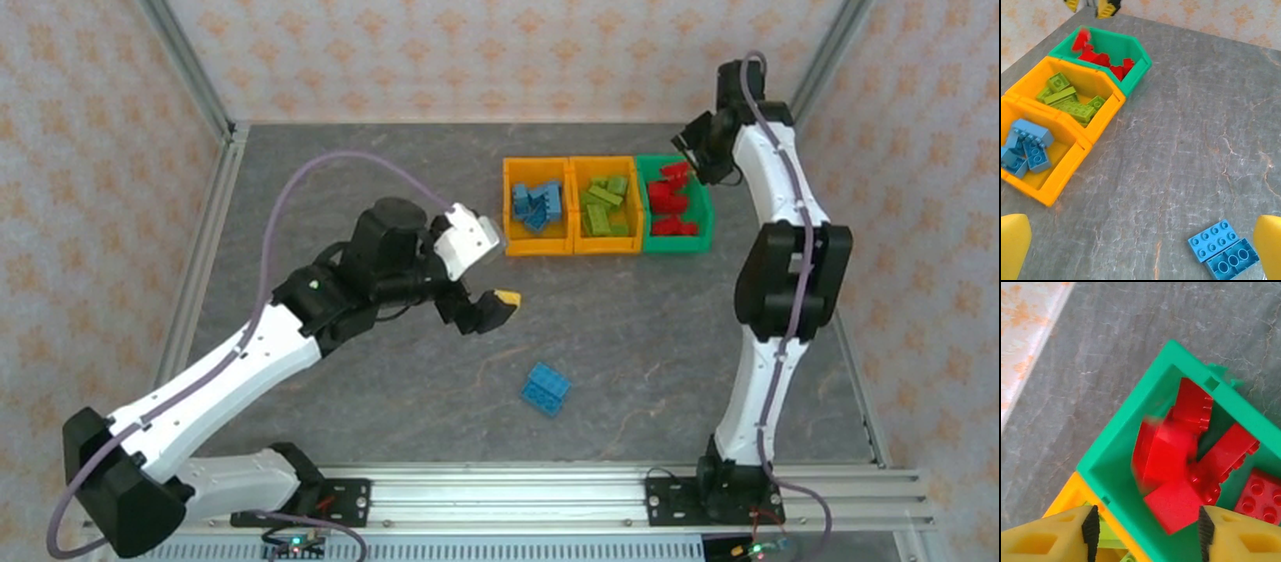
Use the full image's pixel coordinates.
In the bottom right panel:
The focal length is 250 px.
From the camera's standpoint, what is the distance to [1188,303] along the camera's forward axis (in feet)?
0.685

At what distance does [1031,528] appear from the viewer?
72 millimetres

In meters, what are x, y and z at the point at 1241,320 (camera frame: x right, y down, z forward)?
(0.079, -0.080, 0.191)

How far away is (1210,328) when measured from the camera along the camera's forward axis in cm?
20.3

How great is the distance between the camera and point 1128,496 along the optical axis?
0.187 meters

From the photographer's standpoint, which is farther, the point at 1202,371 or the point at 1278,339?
the point at 1278,339

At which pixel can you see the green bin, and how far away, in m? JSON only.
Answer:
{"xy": [1117, 464], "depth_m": 0.202}

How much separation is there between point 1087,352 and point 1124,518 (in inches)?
7.03

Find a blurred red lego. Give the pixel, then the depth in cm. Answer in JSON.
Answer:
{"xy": [1164, 458], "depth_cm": 16.2}

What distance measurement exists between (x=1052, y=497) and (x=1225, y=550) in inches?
12.20

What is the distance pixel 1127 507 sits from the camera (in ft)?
0.584

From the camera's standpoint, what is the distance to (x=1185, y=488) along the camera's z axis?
162 millimetres

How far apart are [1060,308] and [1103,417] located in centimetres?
13.4

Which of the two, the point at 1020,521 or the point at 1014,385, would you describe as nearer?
the point at 1014,385

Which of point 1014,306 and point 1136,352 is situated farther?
point 1014,306

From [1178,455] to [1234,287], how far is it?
0.455 feet

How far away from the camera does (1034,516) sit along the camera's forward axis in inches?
14.15

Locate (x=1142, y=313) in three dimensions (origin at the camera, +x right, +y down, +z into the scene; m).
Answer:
(0.001, -0.102, 0.231)

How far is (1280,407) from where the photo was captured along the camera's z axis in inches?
7.31
